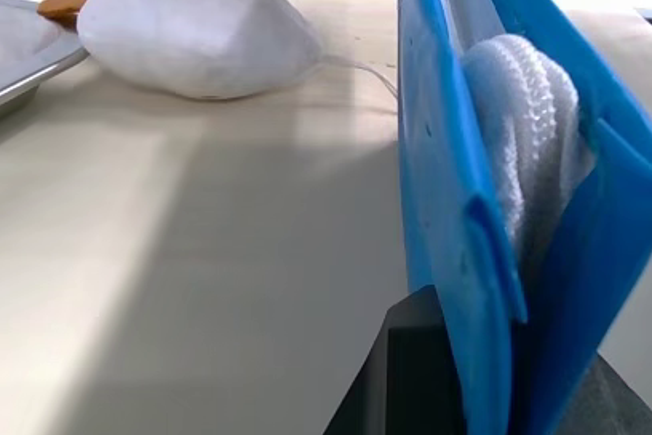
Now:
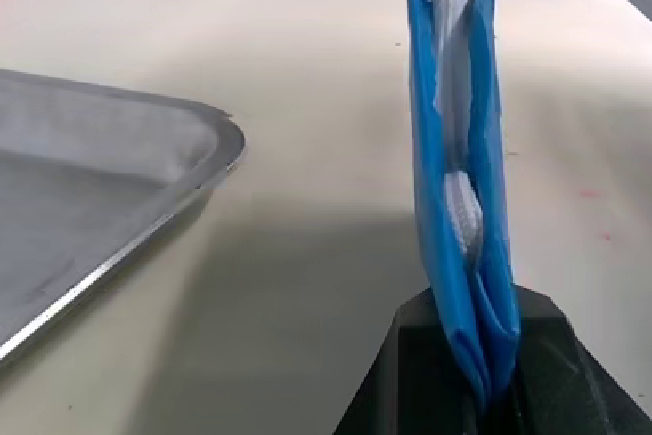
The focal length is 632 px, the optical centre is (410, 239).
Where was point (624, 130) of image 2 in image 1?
hidden
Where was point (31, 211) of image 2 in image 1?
out of view
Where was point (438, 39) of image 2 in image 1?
moved
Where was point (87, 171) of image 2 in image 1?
out of view
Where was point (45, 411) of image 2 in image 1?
out of view
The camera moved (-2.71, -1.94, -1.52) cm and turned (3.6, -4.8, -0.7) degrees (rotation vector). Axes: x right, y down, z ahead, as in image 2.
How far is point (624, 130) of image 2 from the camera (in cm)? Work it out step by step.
Match in image 1: hidden, so can't triangulate
Depth ≈ 33.8 cm
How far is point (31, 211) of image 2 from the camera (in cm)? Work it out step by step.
Match in image 1: out of view, so can't triangulate
Depth ≈ 24.5 cm
